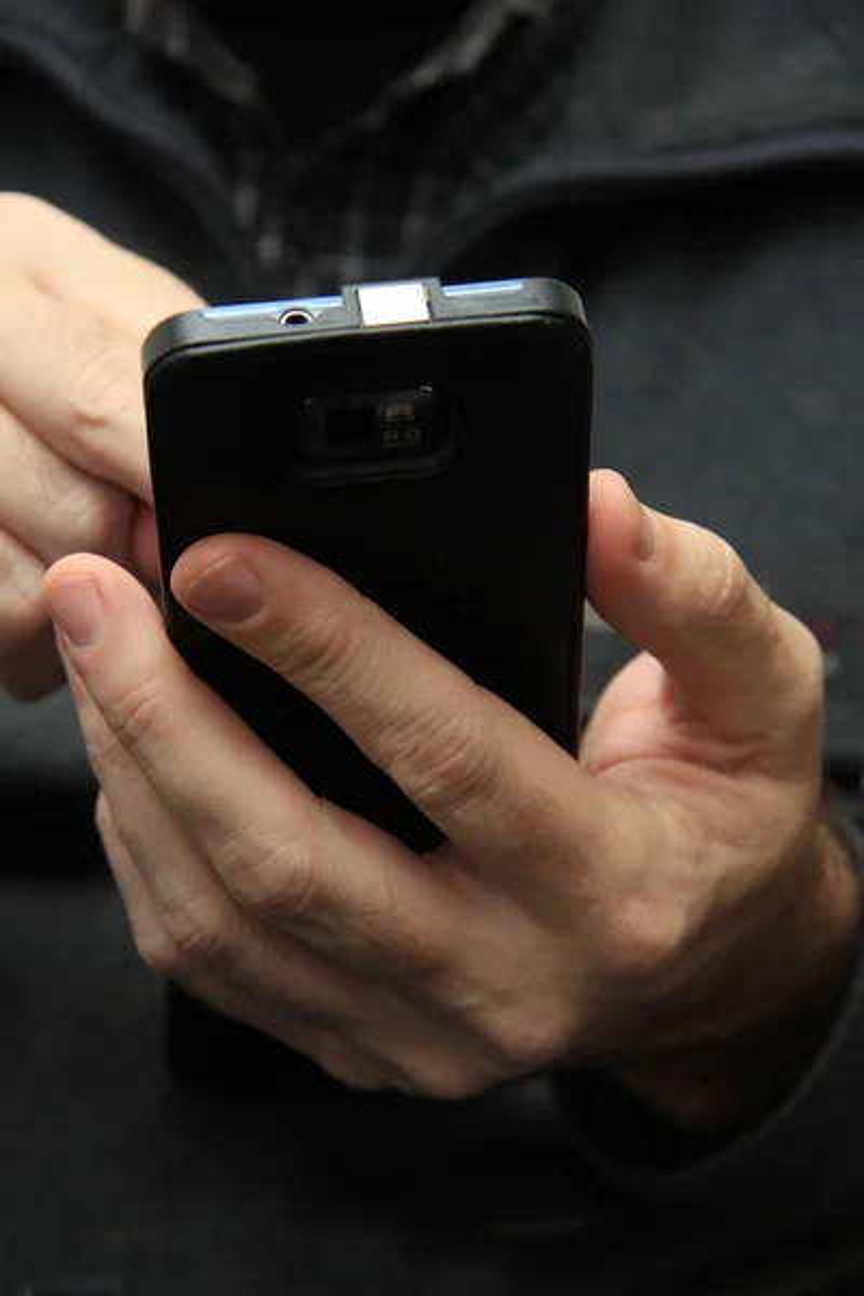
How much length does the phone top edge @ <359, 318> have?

That's around 6.6 cm.

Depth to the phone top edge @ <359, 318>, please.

33.5 cm, roughly.

